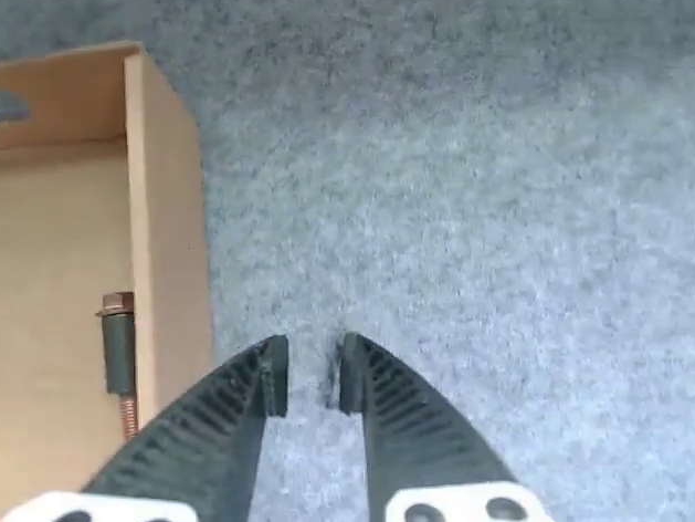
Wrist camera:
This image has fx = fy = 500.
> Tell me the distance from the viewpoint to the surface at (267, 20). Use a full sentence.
Looking through the camera, the surface at (267, 20) is about 27.0 centimetres away.
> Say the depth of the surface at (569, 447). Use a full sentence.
Relative to the camera, the surface at (569, 447) sits at a depth of 22.4 centimetres.
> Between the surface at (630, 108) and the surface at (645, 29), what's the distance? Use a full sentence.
The distance separating the surface at (630, 108) and the surface at (645, 29) is roughly 4.0 centimetres.
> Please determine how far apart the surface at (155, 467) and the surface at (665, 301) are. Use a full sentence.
The surface at (665, 301) lies at a distance from the surface at (155, 467) of about 22.9 centimetres.
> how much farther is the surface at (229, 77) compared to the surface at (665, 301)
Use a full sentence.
The surface at (229, 77) sits deeper in the scene than the surface at (665, 301), by 3.6 centimetres.
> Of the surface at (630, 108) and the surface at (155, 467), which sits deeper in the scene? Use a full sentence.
Of the surface at (630, 108) and the surface at (155, 467), the more remote from the camera is the surface at (630, 108).
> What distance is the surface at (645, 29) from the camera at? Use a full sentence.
The image puts the surface at (645, 29) at a depth of 24.3 centimetres.
